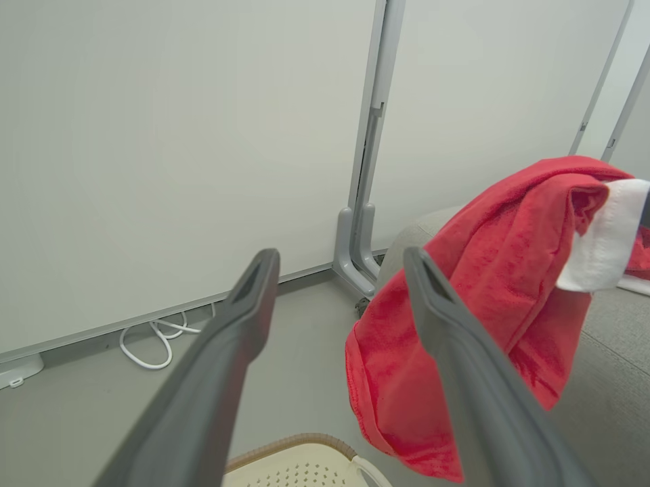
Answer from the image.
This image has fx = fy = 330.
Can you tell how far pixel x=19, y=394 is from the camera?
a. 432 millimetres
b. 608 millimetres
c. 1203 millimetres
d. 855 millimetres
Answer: b
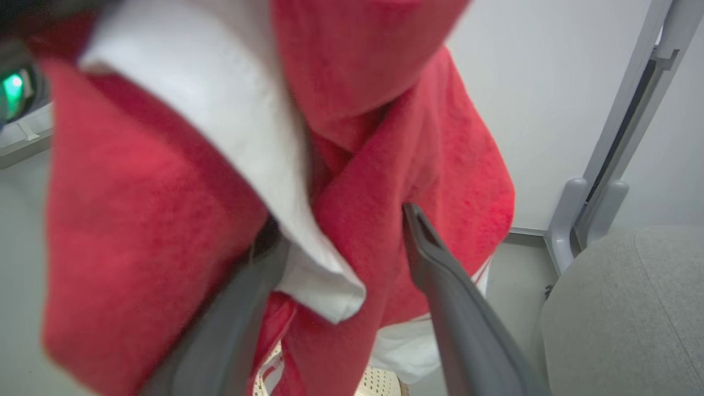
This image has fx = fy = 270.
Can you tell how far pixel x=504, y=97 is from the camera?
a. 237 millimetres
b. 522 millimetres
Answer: b
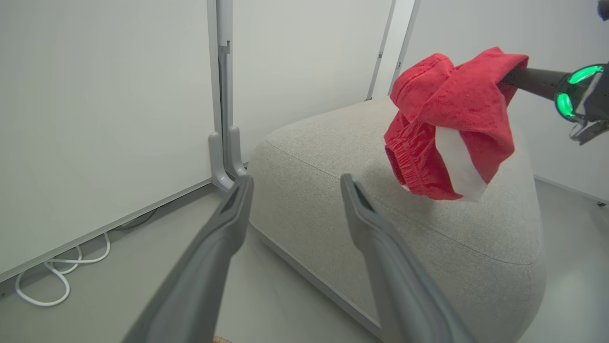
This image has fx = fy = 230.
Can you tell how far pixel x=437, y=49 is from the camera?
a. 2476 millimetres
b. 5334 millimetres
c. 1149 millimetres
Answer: c
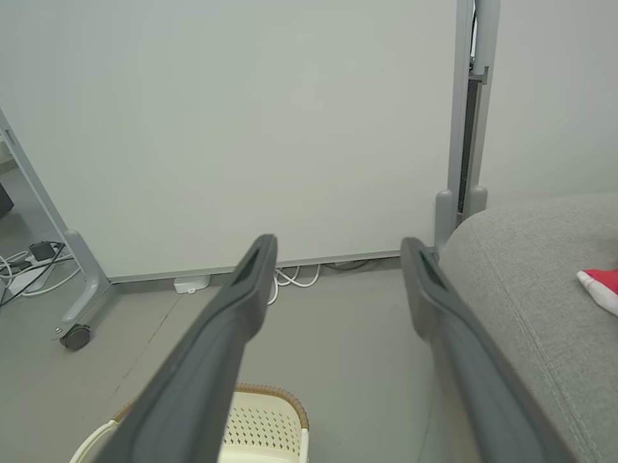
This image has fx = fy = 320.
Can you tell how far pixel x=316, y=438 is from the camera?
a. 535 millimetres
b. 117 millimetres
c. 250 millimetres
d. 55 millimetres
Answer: a
